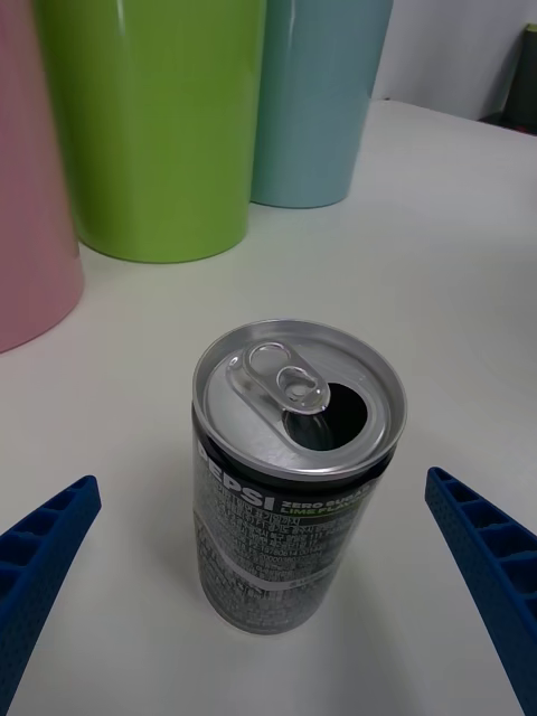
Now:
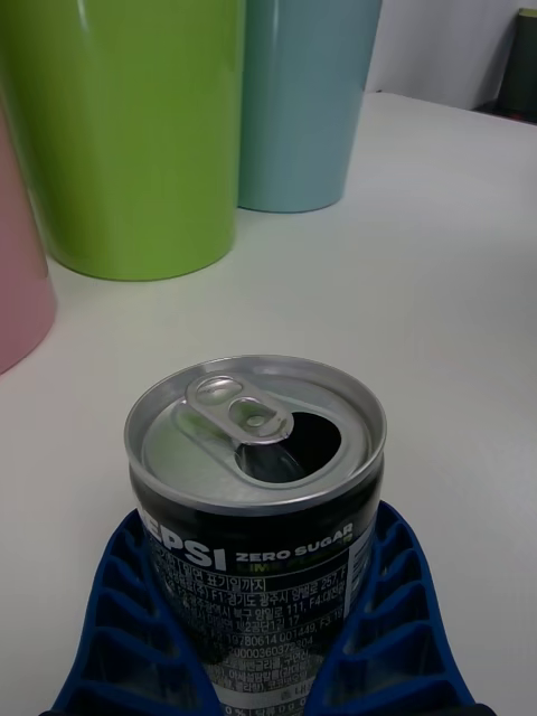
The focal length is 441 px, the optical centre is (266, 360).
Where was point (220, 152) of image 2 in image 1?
[238, 148]
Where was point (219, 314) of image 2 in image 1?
[232, 295]
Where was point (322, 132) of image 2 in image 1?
[331, 134]
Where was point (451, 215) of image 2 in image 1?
[450, 216]
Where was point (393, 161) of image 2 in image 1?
[397, 165]
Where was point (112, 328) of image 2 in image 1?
[134, 303]
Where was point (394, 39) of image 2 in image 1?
[403, 50]
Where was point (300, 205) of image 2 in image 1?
[308, 201]
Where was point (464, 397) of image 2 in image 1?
[453, 374]
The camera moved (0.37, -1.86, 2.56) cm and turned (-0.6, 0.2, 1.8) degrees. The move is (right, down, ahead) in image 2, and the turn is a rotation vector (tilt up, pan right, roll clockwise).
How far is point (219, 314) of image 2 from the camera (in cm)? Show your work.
In image 1: (232, 295)
Lens distortion: small
Without the rotation = (232, 295) rotated by (0.6, -0.2, -1.8) degrees = (228, 291)
Shift in y = 291 − 314 = -23 px
Pixels from centre = 291 − 360 = -69 px
Depth = (focal length × move down − pixels from centre × move ahead) / shift = (441 × (-1.86) − (-69) × 2.56) / (-23) = (-820.26 − (-176.64)) / (-23) = -643.62 / (-23) = 28.0 cm
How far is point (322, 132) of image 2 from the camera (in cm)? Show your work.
In image 1: (331, 134)
Lens distortion: small
Without the rotation = (331, 134) rotated by (0.6, -0.2, -1.8) degrees = (323, 126)
Shift in y = 126 − 132 = -6 px, too small to triangulate
Depth ≈ 36.6 cm
